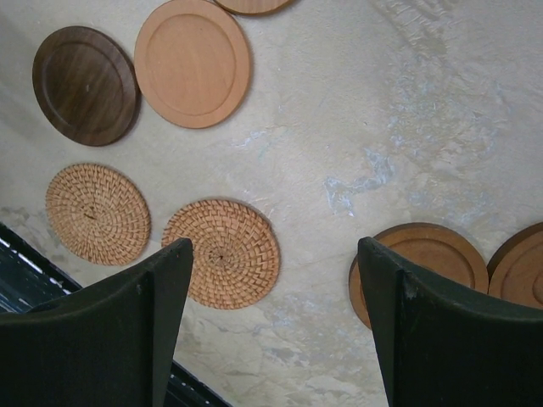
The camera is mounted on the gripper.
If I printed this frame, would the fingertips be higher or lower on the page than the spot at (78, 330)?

In the frame, the fingertips appear higher than the spot at (78, 330).

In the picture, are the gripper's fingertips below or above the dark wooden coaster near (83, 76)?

The gripper's fingertips appear below the dark wooden coaster near (83, 76) in the picture.

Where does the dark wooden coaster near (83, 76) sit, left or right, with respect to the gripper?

Should be left.

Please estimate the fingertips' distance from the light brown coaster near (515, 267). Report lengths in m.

Distance is 0.218 meters.

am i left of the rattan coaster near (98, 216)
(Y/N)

N.

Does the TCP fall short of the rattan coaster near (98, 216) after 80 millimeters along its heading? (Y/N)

Y.

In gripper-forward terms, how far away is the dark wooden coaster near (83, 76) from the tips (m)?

0.163 meters forward.

